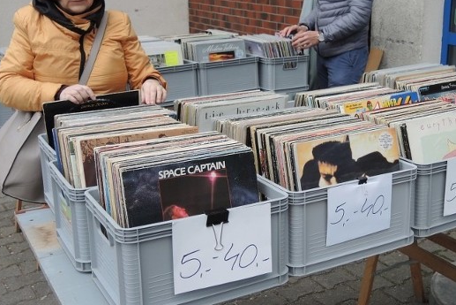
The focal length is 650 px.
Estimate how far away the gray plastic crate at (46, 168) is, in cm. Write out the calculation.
Endpoints: (45, 133), (52, 208)
Physical size ≈ 27.5 cm
Apparent size = √((52 - 45)² + (208 - 133)²) = 75 px
Depth = focal length · physical size / apparent size = 650 · 27.5 / 75 = 238.3 cm
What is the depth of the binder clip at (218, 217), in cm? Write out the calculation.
Endpoints: (206, 219), (228, 215)
Physical size ≈ 6.3 cm
Apparent size = √((228 - 206)² + (219 - 215)²) = 22 px
Depth = focal length · physical size / apparent size = 650 · 6.3 / 22 = 186.1 cm
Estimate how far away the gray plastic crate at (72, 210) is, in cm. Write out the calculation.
Endpoints: (51, 161), (90, 271)
Physical size ≈ 36.8 cm
Apparent size = √((90 - 51)² + (271 - 161)²) = 117 px
Depth = focal length · physical size / apparent size = 650 · 36.8 / 117 = 204.4 cm
